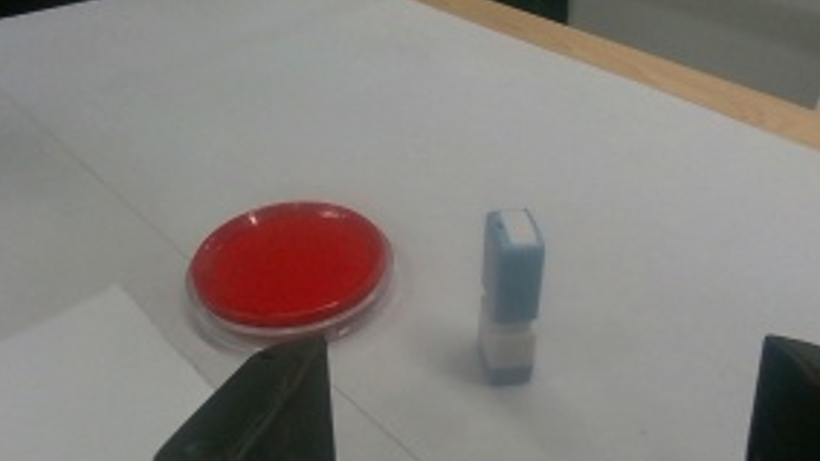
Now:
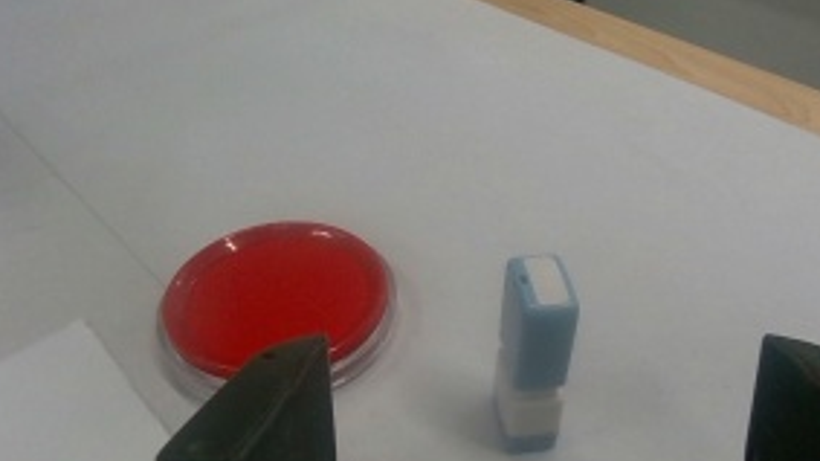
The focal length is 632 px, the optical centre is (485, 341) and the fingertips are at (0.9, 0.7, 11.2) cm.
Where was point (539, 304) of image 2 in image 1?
[512, 243]
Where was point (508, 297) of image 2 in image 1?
[487, 244]
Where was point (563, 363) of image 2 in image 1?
[534, 297]
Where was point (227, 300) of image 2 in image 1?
[247, 265]
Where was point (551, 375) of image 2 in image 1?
[525, 309]
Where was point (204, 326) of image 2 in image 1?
[227, 287]
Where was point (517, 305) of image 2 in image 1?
[494, 248]
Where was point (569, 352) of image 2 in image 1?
[539, 285]
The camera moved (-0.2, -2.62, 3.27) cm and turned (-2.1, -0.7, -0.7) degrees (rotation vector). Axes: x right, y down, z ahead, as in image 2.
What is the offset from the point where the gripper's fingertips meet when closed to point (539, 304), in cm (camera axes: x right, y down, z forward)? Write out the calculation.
In image 1: (512, 243)
Lens distortion: small
Without the rotation = (512, 243) rotated by (2.1, 0.7, 0.7) degrees = (521, 219)
Parallax in y = 219 − 304 = -85 px
Pixels from centre = 219 − 341 = -122 px
Depth = (focal length × move down − pixels from centre × move ahead) ÷ parallax = (632 × (-2.62) − (-122) × 3.27) ÷ (-85) = (-1655.84 − (-398.94)) ÷ (-85) = -1256.9 ÷ (-85) = 14.8 cm
Right of the camera = (x − centre x) × depth ÷ focal length = (539 − 485) × 14.8 ÷ 632 = 1.3 cm
Down from the camera = (y − centre y) × depth ÷ focal length = (304 − 341) × 14.8 ÷ 632 = -0.9 cm
From the fingertips = (right, down, depth) − fingertips = (1.3, -0.9, 14.8) − (0.9, 0.7, 11.2) = (0.4, -1.6, 3.6) cm
Between the fingers? no
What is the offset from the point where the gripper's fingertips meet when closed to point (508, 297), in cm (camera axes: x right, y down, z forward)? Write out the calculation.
In image 1: (487, 244)
Lens distortion: small
Without the rotation = (487, 244) rotated by (2.1, 0.7, 0.7) degrees = (496, 220)
Parallax in y = 220 − 297 = -77 px
Pixels from centre = 220 − 341 = -121 px
Depth = (focal length × move down − pixels from centre × move ahead) ÷ parallax = (632 × (-2.62) − (-121) × 3.27) ÷ (-77) = (-1655.84 − (-395.67)) ÷ (-77) = -1260.17 ÷ (-77) = 16.4 cm
Right of the camera = (x − centre x) × depth ÷ focal length = (508 − 485) × 16.4 ÷ 632 = 0.6 cm
Down from the camera = (y − centre y) × depth ÷ focal length = (297 − 341) × 16.4 ÷ 632 = -1.1 cm
From the fingertips = (right, down, depth) − fingertips = (0.6, -1.1, 16.4) − (0.9, 0.7, 11.2) = (-0.3, -1.8, 5.2) cm
Between the fingers? no
